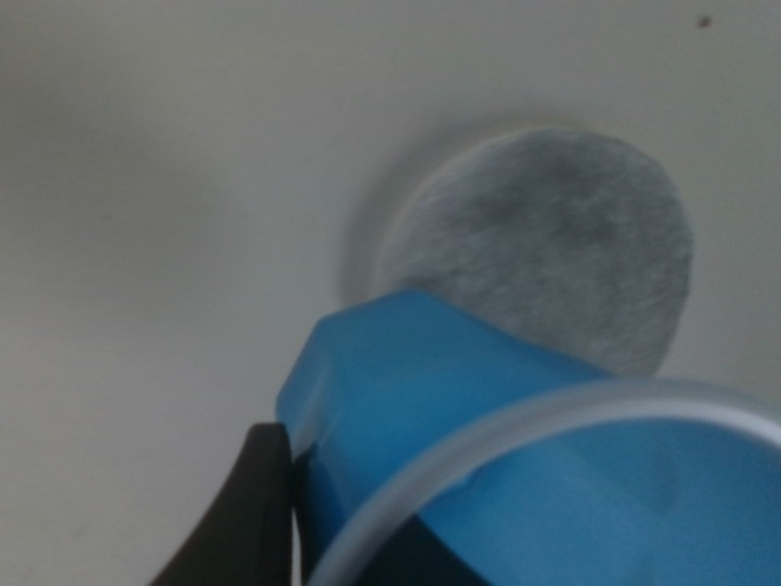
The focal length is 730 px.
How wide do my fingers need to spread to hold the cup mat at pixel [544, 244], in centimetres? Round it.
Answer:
6 centimetres
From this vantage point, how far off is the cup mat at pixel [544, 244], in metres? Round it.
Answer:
0.21 metres
